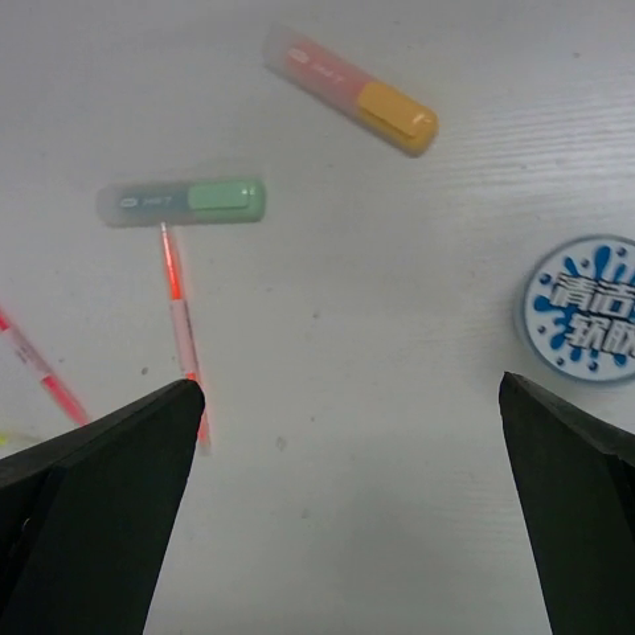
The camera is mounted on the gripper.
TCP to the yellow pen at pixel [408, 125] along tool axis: 18.6 centimetres
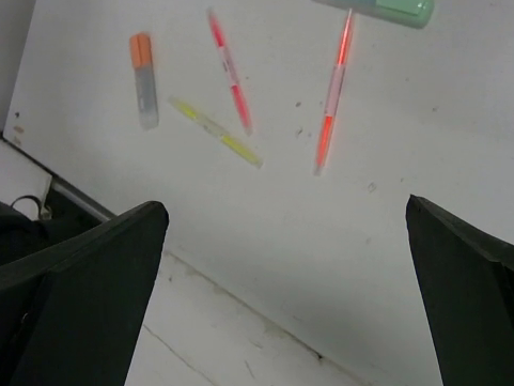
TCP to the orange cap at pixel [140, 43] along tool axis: 35.1 centimetres
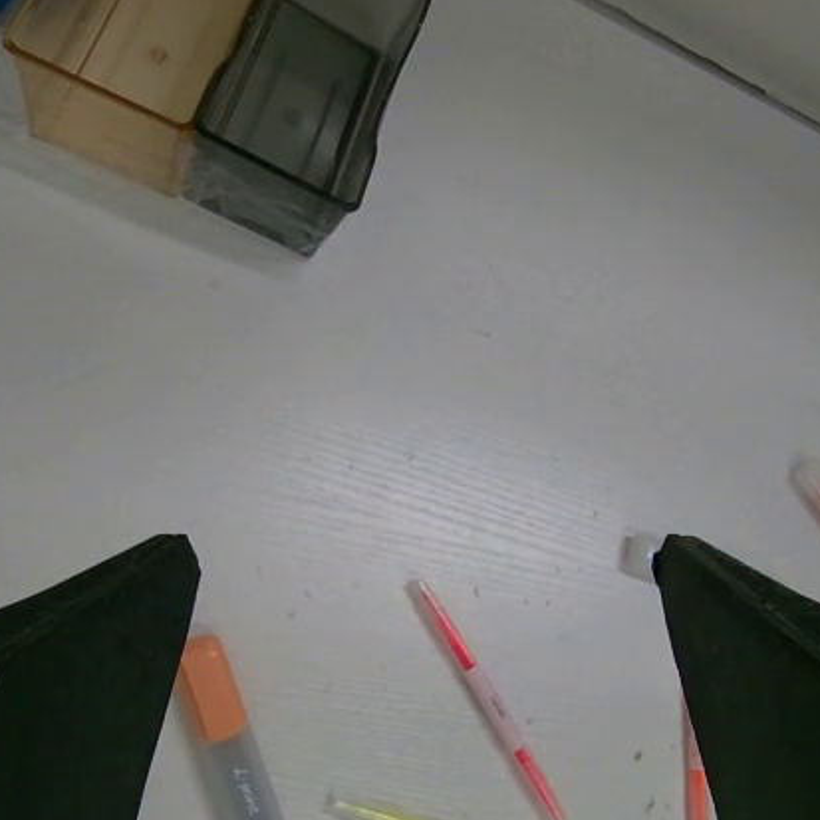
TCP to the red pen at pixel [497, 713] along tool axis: 6.9 centimetres
